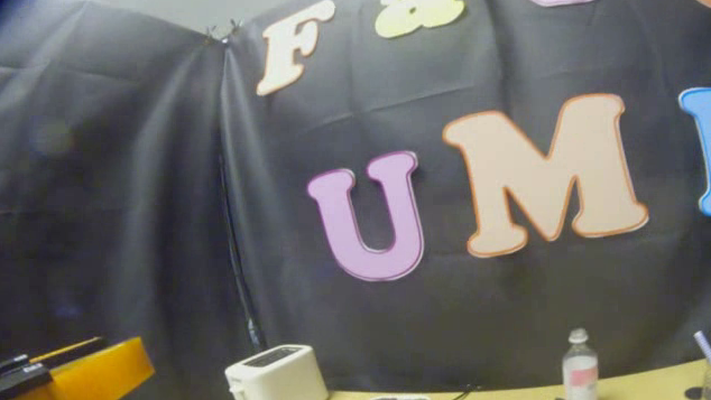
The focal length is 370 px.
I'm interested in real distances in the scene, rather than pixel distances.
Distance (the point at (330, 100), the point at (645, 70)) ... 28.6 inches
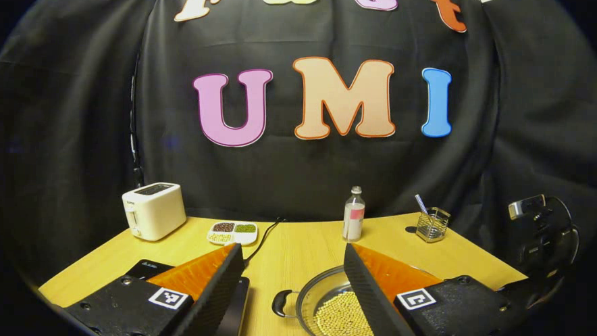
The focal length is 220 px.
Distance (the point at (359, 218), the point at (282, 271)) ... 10.9 inches
